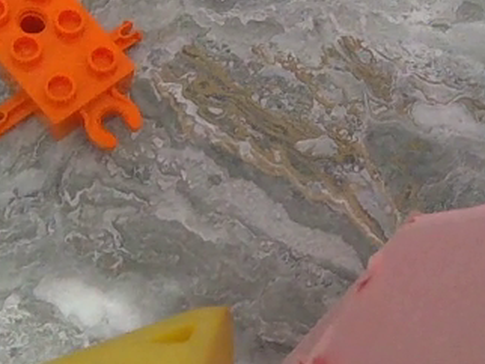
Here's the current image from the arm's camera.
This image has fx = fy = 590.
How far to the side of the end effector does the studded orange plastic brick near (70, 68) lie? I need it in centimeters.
It comes to 7.0 cm to the left.

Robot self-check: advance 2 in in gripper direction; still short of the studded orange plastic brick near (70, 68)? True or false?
true

